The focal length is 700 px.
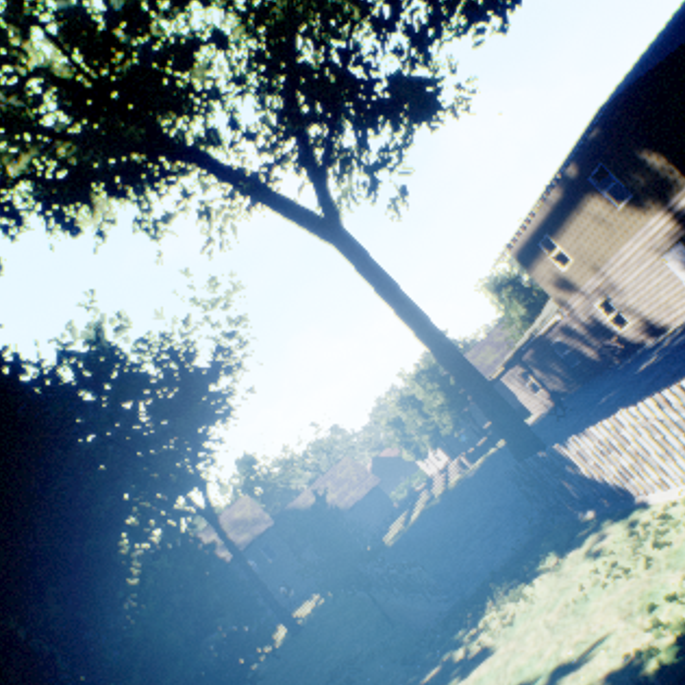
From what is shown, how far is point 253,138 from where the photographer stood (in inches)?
845

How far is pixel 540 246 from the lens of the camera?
98.6 ft

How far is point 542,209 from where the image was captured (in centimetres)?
2849

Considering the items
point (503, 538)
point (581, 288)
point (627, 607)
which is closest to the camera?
point (627, 607)

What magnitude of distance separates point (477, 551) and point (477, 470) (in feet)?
72.4

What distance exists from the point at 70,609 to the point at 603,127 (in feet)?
75.7

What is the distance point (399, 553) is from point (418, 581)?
657 inches

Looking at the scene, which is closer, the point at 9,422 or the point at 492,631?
the point at 492,631

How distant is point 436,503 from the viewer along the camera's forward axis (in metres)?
39.7

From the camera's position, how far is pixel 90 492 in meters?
24.8

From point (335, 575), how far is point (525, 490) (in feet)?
33.0

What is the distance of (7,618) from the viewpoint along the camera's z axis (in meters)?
21.0

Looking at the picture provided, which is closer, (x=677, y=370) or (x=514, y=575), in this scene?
(x=514, y=575)

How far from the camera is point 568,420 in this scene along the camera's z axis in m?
25.3

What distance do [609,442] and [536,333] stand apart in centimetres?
2505

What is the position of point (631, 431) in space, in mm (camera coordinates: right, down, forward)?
(3724, 1168, 8758)

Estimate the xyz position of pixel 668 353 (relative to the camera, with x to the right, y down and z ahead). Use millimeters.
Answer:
(9848, 401, 20825)

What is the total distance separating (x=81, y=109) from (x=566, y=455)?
16447mm

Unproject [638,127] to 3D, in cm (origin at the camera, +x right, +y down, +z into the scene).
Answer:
(923, -654, 2248)

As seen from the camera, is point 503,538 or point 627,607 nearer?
point 627,607

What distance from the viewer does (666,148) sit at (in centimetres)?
2233

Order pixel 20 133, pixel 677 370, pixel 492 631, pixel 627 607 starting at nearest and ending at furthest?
pixel 627 607
pixel 492 631
pixel 677 370
pixel 20 133

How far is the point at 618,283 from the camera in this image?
27.4 m
